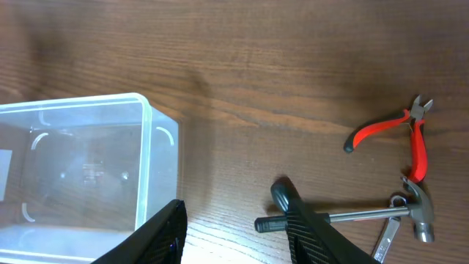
If this photo were mirrored horizontally, on which side of the hammer at [418, 210] would the gripper appear, right or left?
=> right
If one arm comes in from the left edge of the photo and another from the right, which arm is nearer to the hammer at [418, 210], left or right?
=> right
In a coordinate system for this image where y increases upward, would the hammer at [418, 210] get a higher y value than the pliers at [412, 116]?
=> no
To come at the wrench at [393, 222] from its side facing away from the gripper, should you approach it from its left or right, in the camera's view?
=> right
